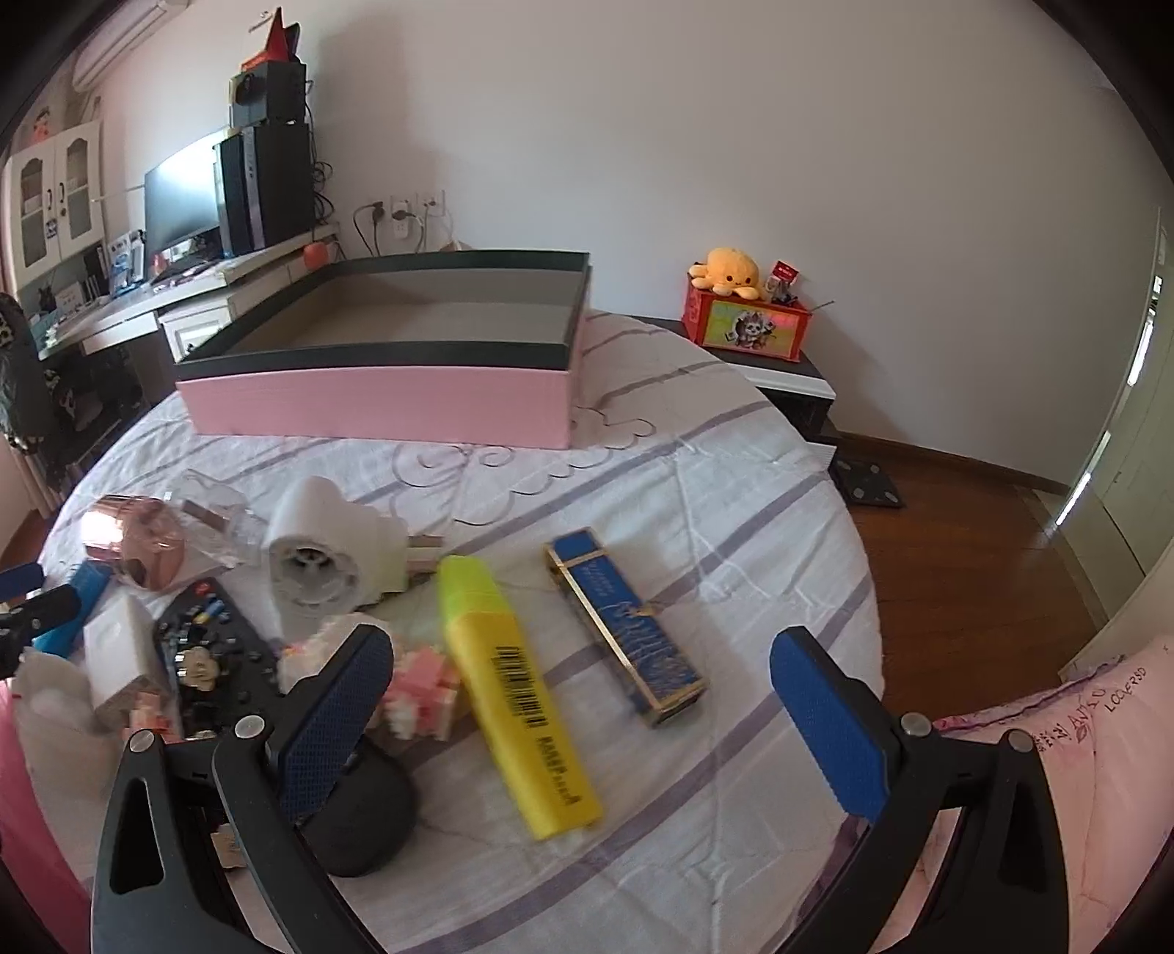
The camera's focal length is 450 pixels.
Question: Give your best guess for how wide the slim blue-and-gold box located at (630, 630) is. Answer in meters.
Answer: 0.021 m

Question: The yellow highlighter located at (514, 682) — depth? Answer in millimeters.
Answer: 128 mm

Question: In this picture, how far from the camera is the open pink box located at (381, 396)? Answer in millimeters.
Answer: 226 mm

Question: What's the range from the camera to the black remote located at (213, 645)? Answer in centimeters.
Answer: 12.7 cm

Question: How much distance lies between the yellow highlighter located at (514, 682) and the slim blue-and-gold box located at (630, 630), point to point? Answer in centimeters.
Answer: 4.3 cm

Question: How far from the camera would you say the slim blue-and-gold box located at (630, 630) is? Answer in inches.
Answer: 5.8 in

